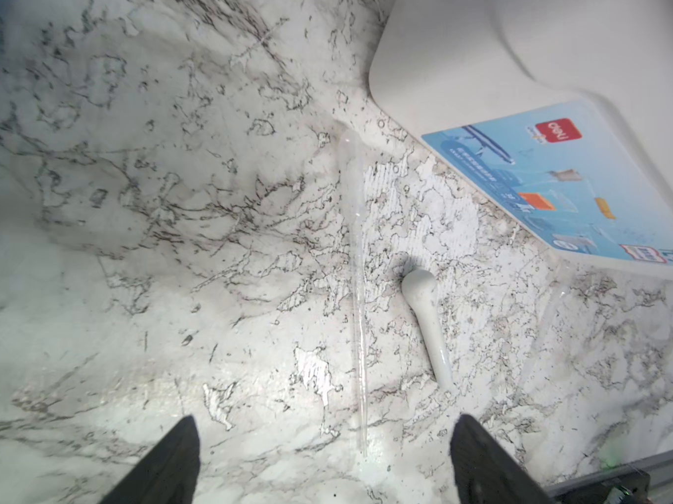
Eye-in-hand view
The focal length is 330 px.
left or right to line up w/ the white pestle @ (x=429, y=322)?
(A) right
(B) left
(A) right

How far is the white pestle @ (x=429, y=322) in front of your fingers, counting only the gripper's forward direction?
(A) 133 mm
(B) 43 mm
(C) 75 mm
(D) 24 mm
(A) 133 mm

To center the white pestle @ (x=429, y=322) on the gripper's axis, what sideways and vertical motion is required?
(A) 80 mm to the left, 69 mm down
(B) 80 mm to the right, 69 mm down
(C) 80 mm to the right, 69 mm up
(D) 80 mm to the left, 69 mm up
(B) 80 mm to the right, 69 mm down

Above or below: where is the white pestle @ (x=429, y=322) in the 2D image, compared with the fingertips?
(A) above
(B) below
(A) above

